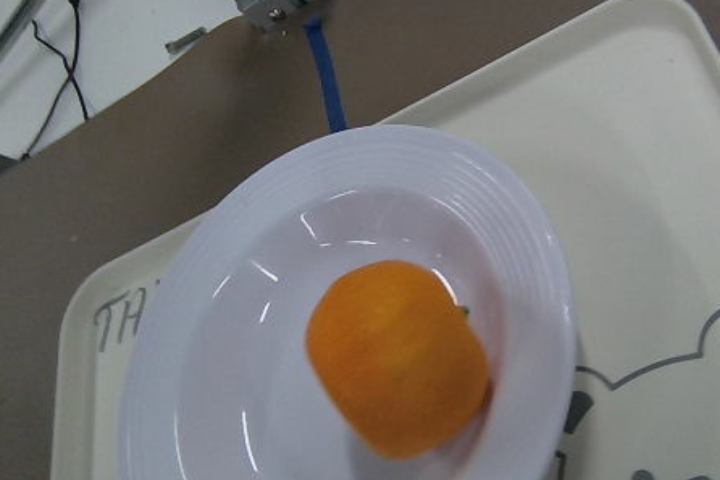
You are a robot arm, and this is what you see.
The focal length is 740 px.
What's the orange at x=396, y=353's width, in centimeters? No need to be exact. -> 5 cm
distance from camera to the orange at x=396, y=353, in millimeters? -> 245 mm
